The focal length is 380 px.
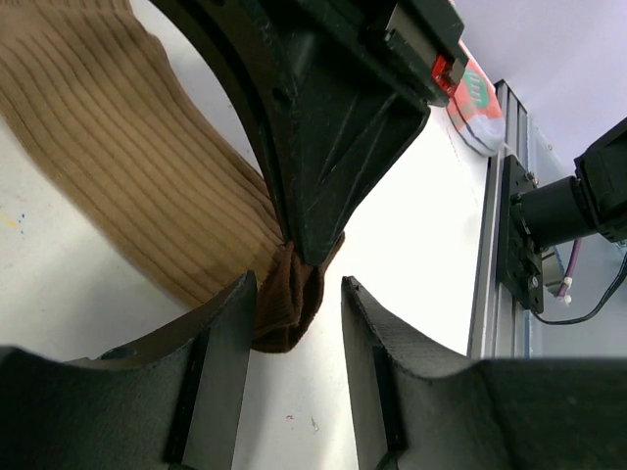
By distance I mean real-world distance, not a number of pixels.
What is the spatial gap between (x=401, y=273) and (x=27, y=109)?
220 mm

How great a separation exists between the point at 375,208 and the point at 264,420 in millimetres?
158

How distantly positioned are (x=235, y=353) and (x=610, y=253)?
0.78 m

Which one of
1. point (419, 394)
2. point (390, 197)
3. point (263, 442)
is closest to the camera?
point (419, 394)

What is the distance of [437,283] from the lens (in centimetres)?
28.8

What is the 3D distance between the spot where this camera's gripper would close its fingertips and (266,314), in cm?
2.1

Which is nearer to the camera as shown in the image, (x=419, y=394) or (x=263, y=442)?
(x=419, y=394)

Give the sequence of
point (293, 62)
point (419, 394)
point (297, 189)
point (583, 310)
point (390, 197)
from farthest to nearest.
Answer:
point (583, 310), point (390, 197), point (297, 189), point (293, 62), point (419, 394)

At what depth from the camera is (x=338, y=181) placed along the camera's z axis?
150mm

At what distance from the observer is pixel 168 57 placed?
7.78 inches

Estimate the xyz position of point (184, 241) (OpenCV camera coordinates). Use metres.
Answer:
(-0.055, 0.002, 0.164)

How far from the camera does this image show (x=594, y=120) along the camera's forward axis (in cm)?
59.0

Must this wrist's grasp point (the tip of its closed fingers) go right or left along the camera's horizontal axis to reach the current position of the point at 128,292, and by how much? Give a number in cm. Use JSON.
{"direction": "left", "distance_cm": 6.5}

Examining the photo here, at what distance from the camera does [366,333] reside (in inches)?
3.51

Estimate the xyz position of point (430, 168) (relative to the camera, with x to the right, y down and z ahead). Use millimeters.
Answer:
(106, -61, 342)

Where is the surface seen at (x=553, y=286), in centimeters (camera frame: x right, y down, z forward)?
(27.0, 5.5, 42.6)

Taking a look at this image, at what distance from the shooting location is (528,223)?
1.277 feet

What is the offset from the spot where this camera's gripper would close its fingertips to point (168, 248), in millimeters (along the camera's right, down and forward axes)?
(-54, -13, 10)

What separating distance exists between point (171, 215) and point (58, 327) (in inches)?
2.34

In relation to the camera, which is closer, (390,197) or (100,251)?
(100,251)

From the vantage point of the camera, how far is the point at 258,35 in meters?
0.10

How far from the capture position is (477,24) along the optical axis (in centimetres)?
54.7

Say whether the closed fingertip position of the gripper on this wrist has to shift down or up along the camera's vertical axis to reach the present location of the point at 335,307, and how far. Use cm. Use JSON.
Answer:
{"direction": "down", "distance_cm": 2.2}

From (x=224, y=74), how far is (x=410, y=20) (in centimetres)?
6.1

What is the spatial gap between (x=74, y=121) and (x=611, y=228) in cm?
41.0

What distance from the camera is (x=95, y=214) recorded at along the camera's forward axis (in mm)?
149
